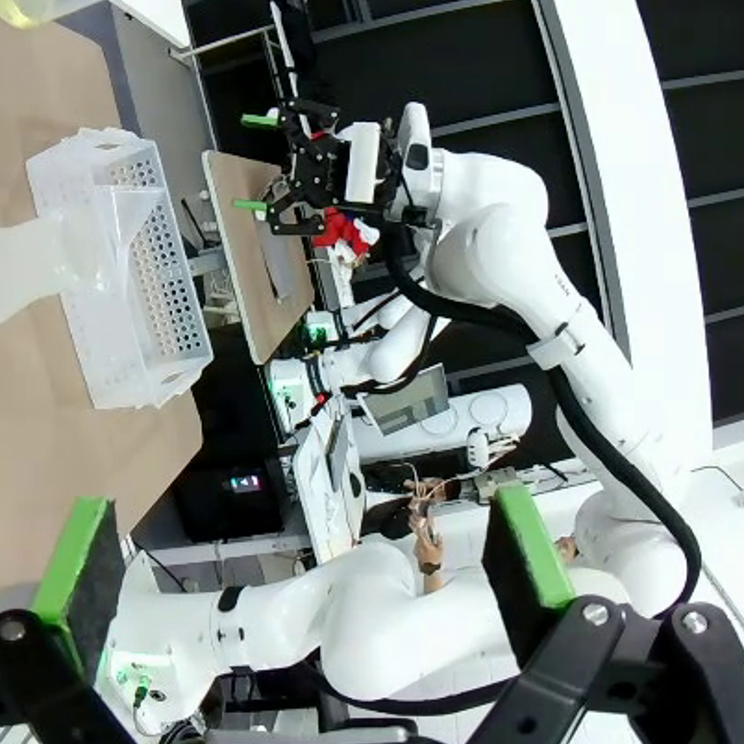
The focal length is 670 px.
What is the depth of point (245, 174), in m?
2.07
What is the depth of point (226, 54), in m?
4.74
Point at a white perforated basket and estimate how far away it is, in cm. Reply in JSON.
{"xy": [163, 330], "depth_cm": 84.8}
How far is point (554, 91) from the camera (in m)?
4.38
